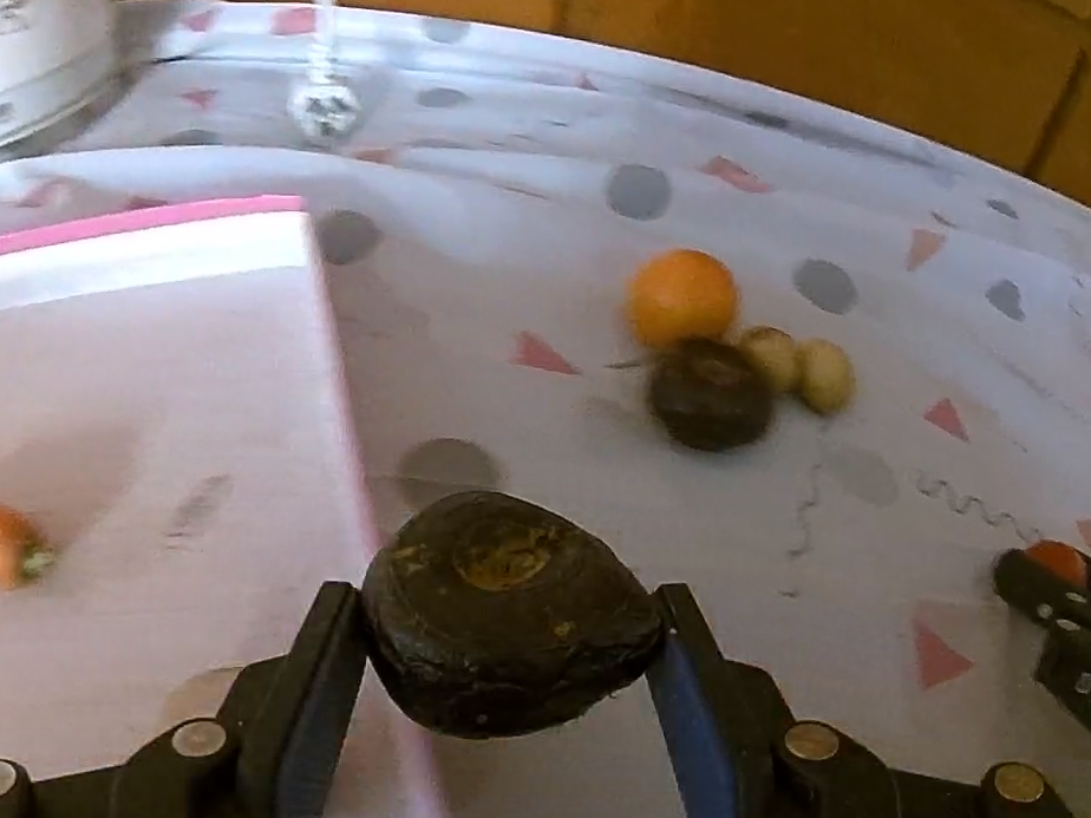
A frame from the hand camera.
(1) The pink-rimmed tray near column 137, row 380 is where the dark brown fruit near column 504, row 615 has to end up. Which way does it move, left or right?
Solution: Left.
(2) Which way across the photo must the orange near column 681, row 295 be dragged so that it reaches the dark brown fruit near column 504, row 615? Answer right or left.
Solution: Left.
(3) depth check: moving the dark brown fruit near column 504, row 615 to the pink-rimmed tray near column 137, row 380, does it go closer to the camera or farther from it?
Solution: Farther.
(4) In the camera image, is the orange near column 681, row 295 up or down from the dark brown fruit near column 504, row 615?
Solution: Up.
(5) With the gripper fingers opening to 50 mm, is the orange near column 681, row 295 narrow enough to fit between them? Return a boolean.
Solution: True
